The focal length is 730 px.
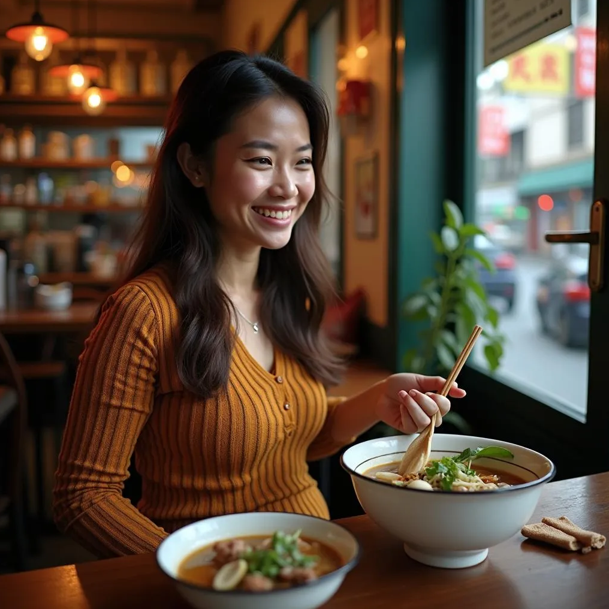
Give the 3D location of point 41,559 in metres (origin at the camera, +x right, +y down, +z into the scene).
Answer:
(-1.12, 1.08, 3.09)

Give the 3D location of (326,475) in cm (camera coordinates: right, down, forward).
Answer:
(8, 62, 263)

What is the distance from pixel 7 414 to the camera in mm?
2780

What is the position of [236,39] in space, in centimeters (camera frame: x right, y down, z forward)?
(-63, -243, 667)

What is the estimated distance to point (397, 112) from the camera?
111 inches

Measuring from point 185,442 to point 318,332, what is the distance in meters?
0.49

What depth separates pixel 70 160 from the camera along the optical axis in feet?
22.7

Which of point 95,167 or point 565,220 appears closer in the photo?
point 565,220

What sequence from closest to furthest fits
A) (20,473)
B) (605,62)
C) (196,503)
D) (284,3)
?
(196,503), (605,62), (20,473), (284,3)

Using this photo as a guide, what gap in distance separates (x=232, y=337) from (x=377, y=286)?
5.92 ft

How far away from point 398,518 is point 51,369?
3.55 metres

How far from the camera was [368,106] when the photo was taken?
3169mm

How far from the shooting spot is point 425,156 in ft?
9.26

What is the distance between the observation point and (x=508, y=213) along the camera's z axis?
272 cm

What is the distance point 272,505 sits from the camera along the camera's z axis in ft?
4.75

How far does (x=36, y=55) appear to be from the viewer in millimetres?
4159

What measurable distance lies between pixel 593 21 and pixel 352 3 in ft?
5.62

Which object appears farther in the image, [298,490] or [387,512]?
[298,490]

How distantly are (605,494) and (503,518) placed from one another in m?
0.43

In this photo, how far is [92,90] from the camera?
5.17 metres

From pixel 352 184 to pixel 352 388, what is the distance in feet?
4.14

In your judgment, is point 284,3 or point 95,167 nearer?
point 284,3

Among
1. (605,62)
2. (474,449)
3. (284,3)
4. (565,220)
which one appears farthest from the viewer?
(284,3)
